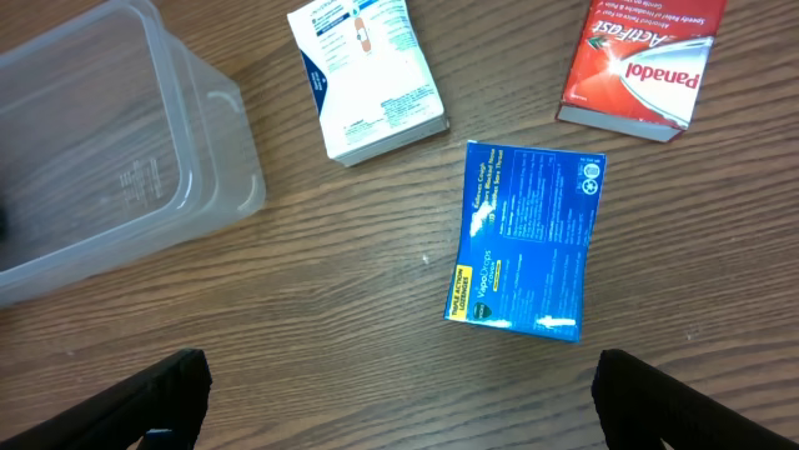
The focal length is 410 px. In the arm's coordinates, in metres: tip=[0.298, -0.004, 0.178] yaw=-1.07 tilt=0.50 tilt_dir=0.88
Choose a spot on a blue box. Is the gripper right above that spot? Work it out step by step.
Blue box: pixel (533, 186)
Where the gripper would land: (447, 289)
Gap right in the image ≈ 0.051 m
Gap up in the image ≈ 0.062 m
Image right, in the arm's axes = (cos(yaw), sin(yaw)) = (cos(-1.07), sin(-1.07)) = (0.480, -0.877)
Image up, in the arm's axes = (-sin(yaw), cos(yaw)) = (0.877, 0.480)
Move = gap right · image right + gap up · image up = 0.051 · (0.480, -0.877) + 0.062 · (0.877, 0.480) = (0.079, -0.015) m
Goal = tip + move = (0.298, -0.004) + (0.079, -0.015) = (0.377, -0.019) m
Length of the move = √(0.079² + (-0.015)²) = 0.080 m
Lined up (within 0.02 m)? 0.080 ≥ 0.02, so no
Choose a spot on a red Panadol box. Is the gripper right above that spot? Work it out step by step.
Red Panadol box: pixel (644, 44)
Where the gripper would land: (447, 289)
Gap right in the image ≈ 0.113 m
Gap up in the image ≈ 0.143 m
Image right, in the arm's axes = (cos(yaw), sin(yaw)) = (cos(-1.07), sin(-1.07)) = (0.480, -0.877)
Image up, in the arm's axes = (-sin(yaw), cos(yaw)) = (0.877, 0.480)
Move = gap right · image right + gap up · image up = 0.113 · (0.480, -0.877) + 0.143 · (0.877, 0.480) = (0.180, -0.030) m
Goal = tip + move = (0.298, -0.004) + (0.180, -0.030) = (0.478, -0.034) m
Length of the move = √(0.180² + (-0.030)²) = 0.182 m
Lined up (within 0.02 m)? 0.182 ≥ 0.02, so no
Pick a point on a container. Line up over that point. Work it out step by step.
Container: pixel (131, 175)
Where the gripper would land: (447, 289)
Gap right in the image ≈ -0.269 m
Gap up in the image ≈ 0.082 m
Image right, in the arm's axes = (cos(yaw), sin(yaw)) = (cos(-1.07), sin(-1.07)) = (0.480, -0.877)
Image up, in the arm's axes = (-sin(yaw), cos(yaw)) = (0.877, 0.480)
Move = gap right · image right + gap up · image up = -0.269 · (0.480, -0.877) + 0.082 · (0.877, 0.480) = (-0.057, 0.275) m
Goal = tip + move = (0.298, -0.004) + (-0.057, 0.275) = (0.241, 0.271) m
Length of the move = √((-0.057)² + 0.275²) = 0.281 m
Already lined up (within 0.02 m)? 0.281 ≥ 0.02, so no
